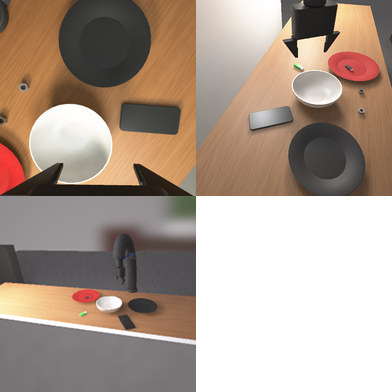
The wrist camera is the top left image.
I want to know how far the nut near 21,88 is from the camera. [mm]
Roughly 361 millimeters.
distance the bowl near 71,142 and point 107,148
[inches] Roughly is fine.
My estimate is 4 inches.
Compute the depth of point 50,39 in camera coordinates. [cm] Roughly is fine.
About 35 centimeters.
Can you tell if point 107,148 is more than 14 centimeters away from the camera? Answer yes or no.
Yes.
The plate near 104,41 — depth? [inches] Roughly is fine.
Looks like 14 inches.
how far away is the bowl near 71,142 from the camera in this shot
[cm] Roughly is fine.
Its depth is about 38 centimeters.
